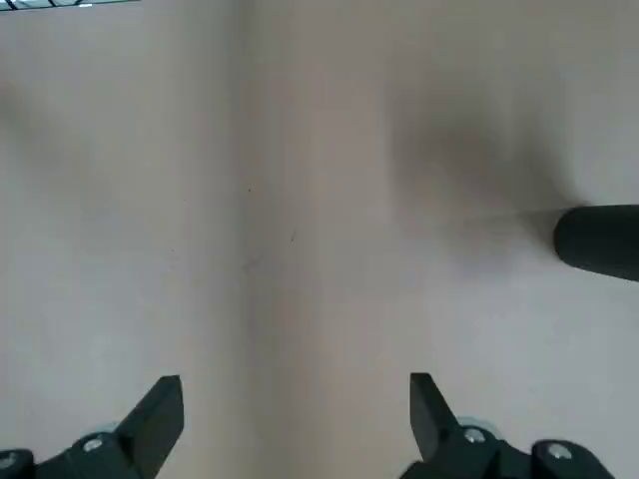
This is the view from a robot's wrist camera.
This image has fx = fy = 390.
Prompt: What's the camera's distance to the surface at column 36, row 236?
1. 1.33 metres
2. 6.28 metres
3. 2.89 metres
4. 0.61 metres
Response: 4

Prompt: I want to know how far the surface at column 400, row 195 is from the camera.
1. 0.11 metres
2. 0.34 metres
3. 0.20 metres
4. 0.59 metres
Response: 4

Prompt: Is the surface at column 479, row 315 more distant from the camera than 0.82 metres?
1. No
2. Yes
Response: 1

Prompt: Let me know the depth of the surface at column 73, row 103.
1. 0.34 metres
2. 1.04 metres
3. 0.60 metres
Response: 3

